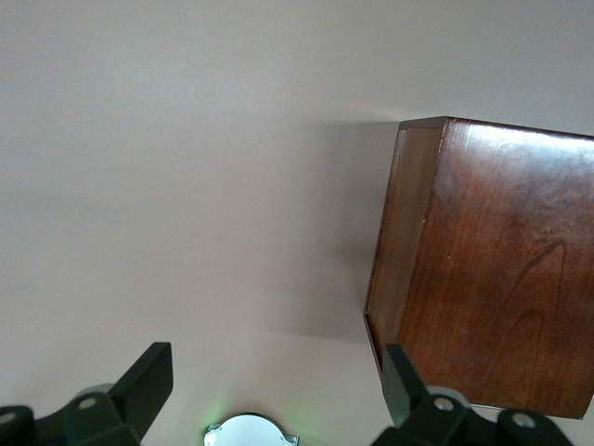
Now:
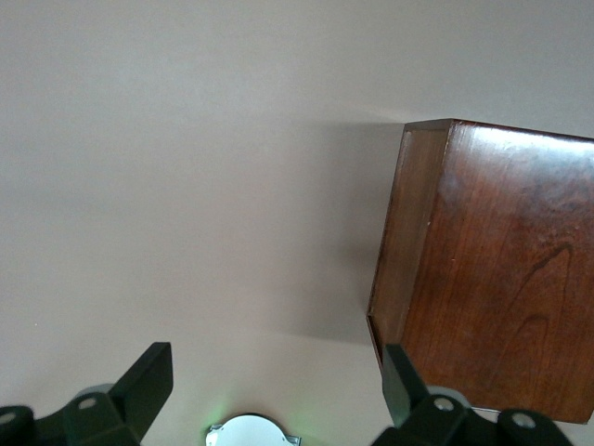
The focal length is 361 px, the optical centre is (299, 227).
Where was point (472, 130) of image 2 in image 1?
[466, 128]
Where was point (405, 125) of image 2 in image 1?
[399, 124]
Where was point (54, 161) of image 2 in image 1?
[48, 162]
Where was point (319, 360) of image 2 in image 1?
[317, 359]
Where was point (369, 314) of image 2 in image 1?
[366, 312]
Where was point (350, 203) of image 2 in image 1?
[346, 202]
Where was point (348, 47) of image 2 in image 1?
[342, 46]
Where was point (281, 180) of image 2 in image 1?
[277, 180]
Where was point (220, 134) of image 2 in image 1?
[215, 134]
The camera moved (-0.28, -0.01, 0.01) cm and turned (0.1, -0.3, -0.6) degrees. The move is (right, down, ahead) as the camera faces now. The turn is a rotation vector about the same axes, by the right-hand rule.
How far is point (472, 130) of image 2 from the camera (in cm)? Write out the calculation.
Same point in image 1: (466, 128)
Lens distortion: small
Corrected for the turn = (466, 128) rotated by (-0.1, 0.3, 0.6) degrees = (469, 130)
Disparity in x = 469 - 472 = -3 px, too small to triangulate
Estimated depth ~ 37.2 cm
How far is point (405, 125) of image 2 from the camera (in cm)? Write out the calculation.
Same point in image 1: (399, 124)
Lens distortion: small
Corrected for the turn = (399, 124) rotated by (-0.1, 0.3, 0.6) degrees = (402, 126)
Disparity in x = 402 - 405 = -3 px, too small to triangulate
Estimated depth ~ 57.4 cm
